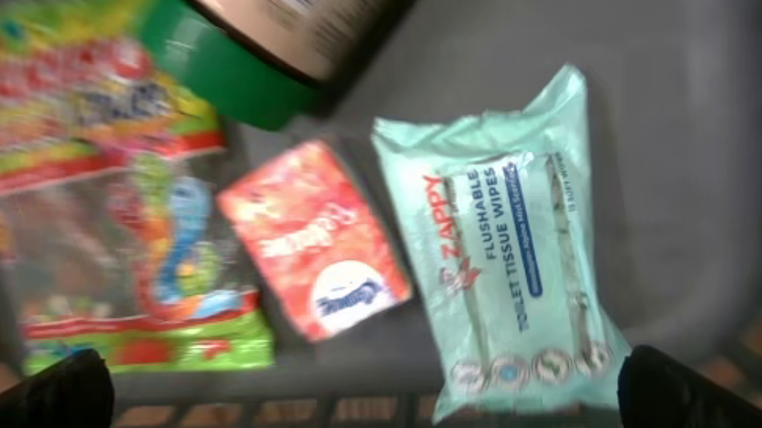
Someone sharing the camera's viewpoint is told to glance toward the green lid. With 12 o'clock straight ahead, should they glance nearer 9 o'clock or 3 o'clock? 9 o'clock
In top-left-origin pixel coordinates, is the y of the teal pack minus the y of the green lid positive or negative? positive
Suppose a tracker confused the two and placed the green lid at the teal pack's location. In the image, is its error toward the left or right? right
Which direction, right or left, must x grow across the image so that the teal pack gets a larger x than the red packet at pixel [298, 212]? right
